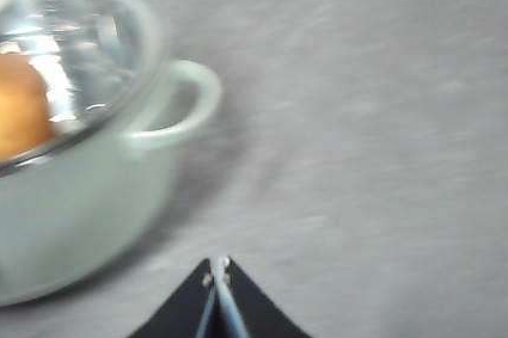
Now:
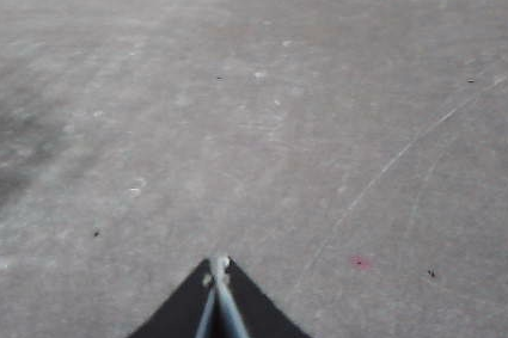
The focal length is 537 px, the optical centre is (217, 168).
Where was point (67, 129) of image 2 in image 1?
[258, 120]
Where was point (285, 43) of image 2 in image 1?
[485, 41]
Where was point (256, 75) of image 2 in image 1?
[449, 86]
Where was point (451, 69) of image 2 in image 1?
out of view
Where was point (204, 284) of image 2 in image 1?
on the gripper
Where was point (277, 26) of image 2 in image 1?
[479, 11]
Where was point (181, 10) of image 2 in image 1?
out of view
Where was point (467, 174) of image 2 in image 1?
out of view
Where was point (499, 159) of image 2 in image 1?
out of view
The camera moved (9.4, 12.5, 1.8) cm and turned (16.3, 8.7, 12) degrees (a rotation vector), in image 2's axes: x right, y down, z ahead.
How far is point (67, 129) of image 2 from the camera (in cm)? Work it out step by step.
In image 1: (258, 120)
Lens distortion: small
Without the rotation = (258, 120) rotated by (-16.3, -8.7, -12) degrees = (182, 274)
Disparity in y = 274 - 129 = 145 px
Pixels from centre = 274 - 168 = 106 px
Depth = (focal length · move down - pixels from centre · move ahead) / disparity = (537 · 12.5 - 106 · 1.8) / 145 = (6712.5 - 190.8) / 145 = 6521.7 / 145 = 45.0 cm
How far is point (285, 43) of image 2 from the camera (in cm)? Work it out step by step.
In image 1: (485, 41)
Lens distortion: small
Without the rotation = (485, 41) rotated by (-16.3, -8.7, -12) degrees = (369, 158)
Disparity in y = 158 - 43 = 115 px
Pixels from centre = 158 - 168 = -10 px
Depth = (focal length · move down - pixels from centre · move ahead) / disparity = (537 · 12.5 - (-10) · 1.8) / 115 = (6712.5 - (-18)) / 115 = 6730.5 / 115 = 58.5 cm
